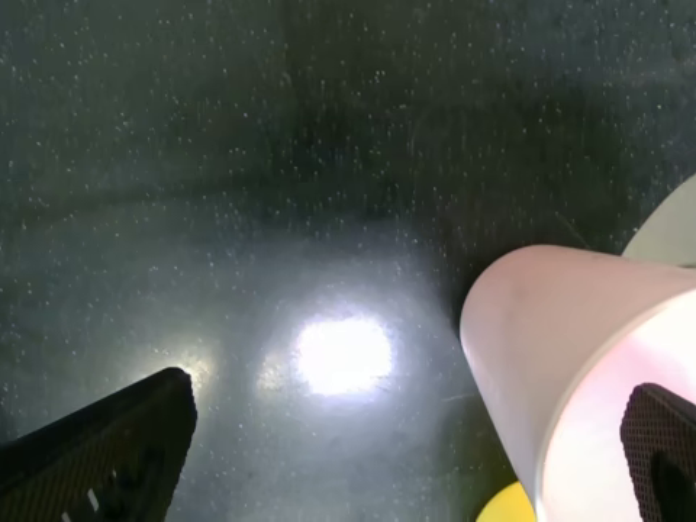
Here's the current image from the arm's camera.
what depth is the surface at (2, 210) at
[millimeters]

The camera is 149 millimeters from the surface at (2, 210).

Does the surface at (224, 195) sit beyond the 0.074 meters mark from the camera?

Yep

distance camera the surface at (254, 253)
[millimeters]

Somewhere near 161 millimeters.

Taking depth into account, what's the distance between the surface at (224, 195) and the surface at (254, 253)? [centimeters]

approx 2.1 centimeters

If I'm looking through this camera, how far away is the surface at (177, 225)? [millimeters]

Looks like 156 millimeters.

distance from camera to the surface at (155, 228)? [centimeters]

I'd estimate 15.5 centimeters.

